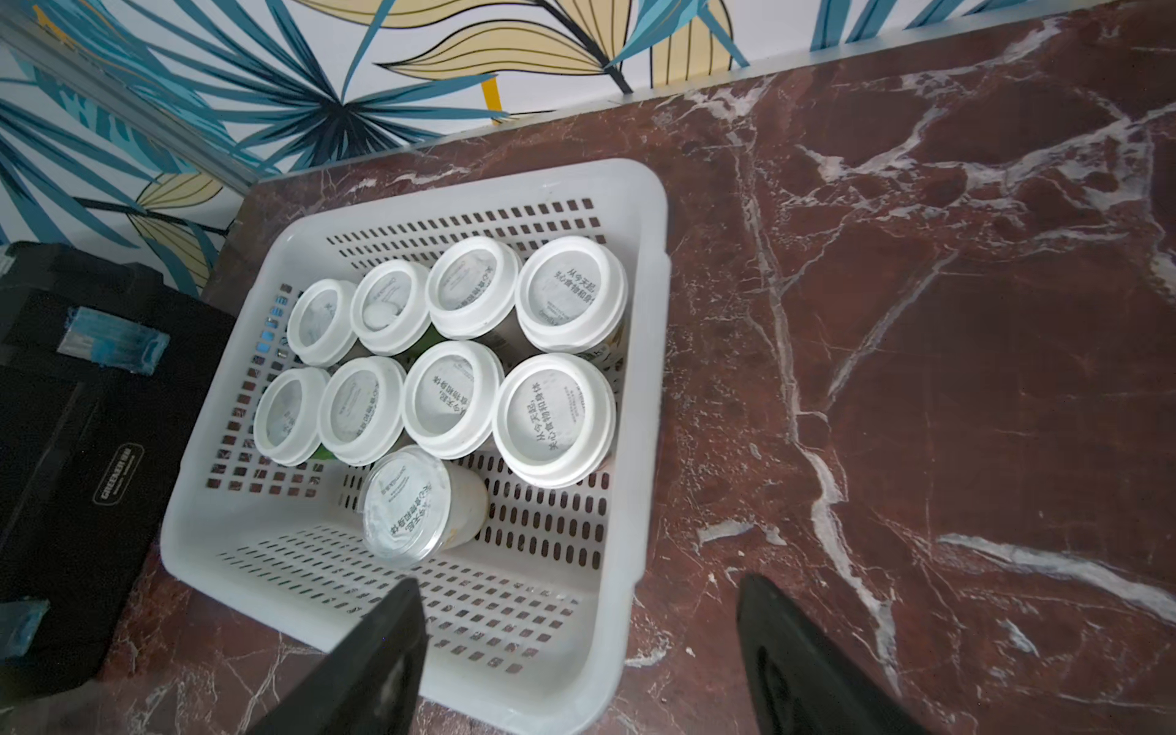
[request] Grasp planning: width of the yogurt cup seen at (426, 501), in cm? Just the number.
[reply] 7.8
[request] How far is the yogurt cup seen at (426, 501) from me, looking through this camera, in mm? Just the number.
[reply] 268
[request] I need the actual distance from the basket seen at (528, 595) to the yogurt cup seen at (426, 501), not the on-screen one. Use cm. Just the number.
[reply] 8.5
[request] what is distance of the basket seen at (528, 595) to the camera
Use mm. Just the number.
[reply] 249
